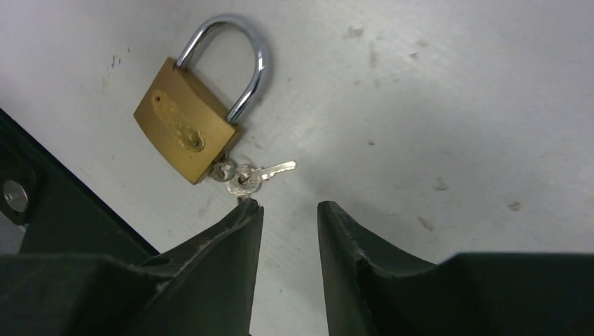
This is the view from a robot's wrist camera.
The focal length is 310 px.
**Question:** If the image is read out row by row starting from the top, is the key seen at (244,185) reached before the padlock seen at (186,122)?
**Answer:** no

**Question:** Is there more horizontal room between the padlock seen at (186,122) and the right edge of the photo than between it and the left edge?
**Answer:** yes

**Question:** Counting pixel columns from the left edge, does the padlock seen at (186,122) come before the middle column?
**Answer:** yes

